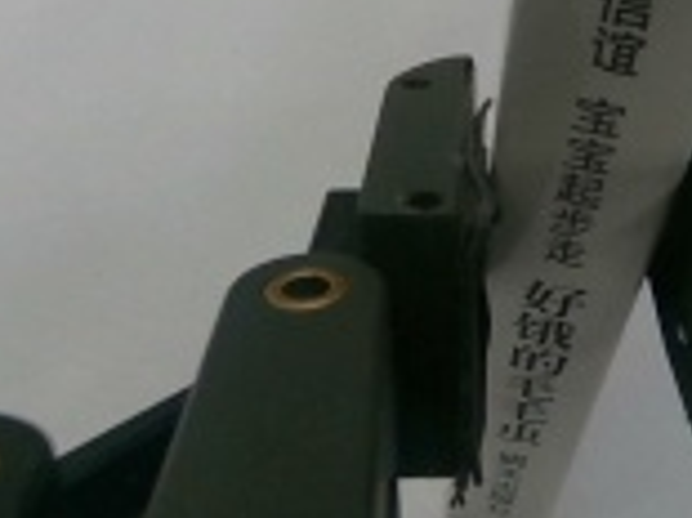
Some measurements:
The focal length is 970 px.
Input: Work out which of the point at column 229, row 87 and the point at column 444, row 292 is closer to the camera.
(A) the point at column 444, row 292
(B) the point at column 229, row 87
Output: A
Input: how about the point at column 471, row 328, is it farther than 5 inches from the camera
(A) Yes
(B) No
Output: B
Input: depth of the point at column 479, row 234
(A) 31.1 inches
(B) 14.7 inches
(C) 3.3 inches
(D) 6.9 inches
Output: C
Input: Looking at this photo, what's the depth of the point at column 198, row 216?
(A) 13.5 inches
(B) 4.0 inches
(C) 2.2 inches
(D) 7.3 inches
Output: D
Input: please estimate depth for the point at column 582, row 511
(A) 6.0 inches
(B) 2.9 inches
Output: A
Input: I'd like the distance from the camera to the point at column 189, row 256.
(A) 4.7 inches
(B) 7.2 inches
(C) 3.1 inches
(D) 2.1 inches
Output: B
